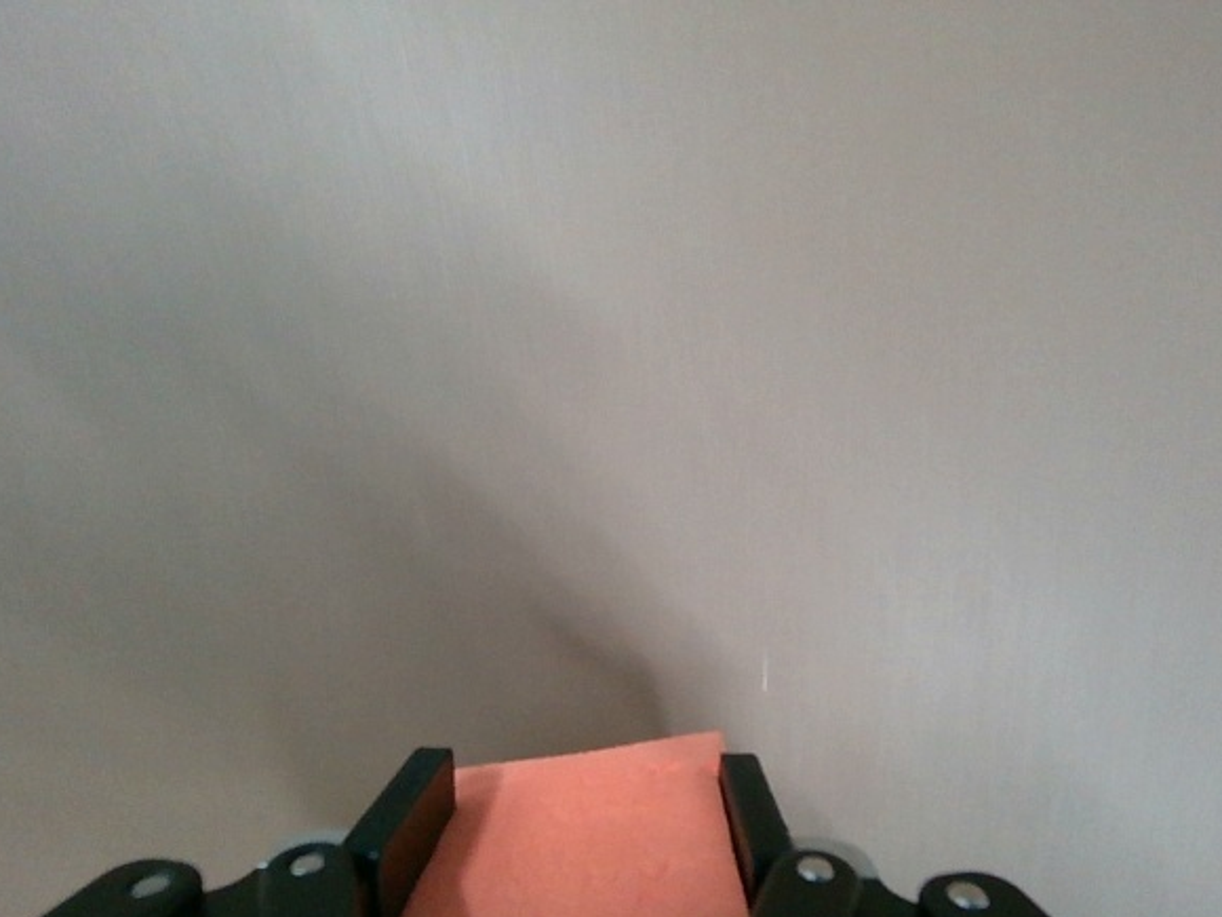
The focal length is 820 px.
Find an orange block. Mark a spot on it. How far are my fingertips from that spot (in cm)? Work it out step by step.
Where the fingertips would meet: pixel (585, 824), depth ≈ 16.4 cm
Orange block: pixel (588, 865), depth ≈ 13.6 cm
Ahead = object depth - fingertip depth = 13.6 - 16.4 = -2.8 cm
Right of the fingertips ≈ 0.2 cm
Down from the fingertips ≈ -0.4 cm
Distance = √(ahead² + right² + down²) = √((-2.8)² + 0.2² + (-0.4)²) = 2.8 cm
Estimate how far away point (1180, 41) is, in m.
0.179
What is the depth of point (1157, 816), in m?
0.184
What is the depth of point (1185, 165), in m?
0.179
